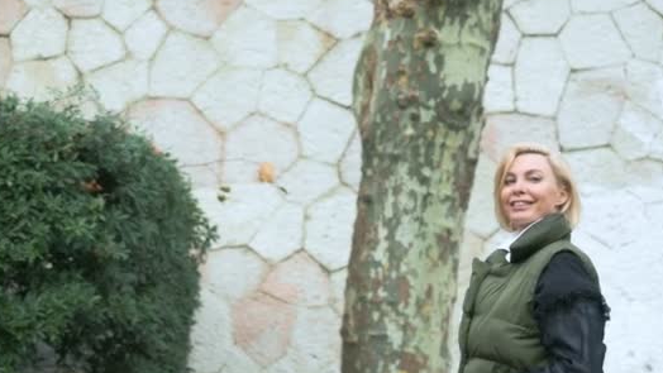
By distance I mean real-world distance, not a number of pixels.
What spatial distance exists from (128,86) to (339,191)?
3.86ft

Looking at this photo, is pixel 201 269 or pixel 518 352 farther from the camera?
pixel 201 269

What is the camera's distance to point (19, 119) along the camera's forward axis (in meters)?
8.64

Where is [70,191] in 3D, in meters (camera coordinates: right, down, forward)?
(-0.84, 0.02, 8.75)

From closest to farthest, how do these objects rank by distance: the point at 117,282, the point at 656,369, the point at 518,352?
1. the point at 518,352
2. the point at 117,282
3. the point at 656,369

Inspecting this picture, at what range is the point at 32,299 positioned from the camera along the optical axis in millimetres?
8460

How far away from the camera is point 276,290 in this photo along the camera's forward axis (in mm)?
11488

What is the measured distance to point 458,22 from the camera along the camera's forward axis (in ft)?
21.6

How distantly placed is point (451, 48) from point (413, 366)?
77cm

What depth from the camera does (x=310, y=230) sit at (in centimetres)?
1162

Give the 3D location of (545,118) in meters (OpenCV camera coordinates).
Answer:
(0.92, -0.29, 11.76)

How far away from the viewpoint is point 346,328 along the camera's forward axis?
21.2ft

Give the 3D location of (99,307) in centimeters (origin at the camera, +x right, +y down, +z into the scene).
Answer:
(-76, 40, 890)

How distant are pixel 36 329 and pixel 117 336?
1131 mm

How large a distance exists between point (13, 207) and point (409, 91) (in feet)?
7.61

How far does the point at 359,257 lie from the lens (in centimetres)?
646

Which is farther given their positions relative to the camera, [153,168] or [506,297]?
[153,168]

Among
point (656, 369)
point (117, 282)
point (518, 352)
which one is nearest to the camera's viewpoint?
point (518, 352)

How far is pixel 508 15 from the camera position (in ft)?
39.6

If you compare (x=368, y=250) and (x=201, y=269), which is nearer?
(x=368, y=250)

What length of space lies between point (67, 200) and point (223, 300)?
279 cm

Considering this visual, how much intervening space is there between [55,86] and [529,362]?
654 centimetres

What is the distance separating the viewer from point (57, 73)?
12428 mm
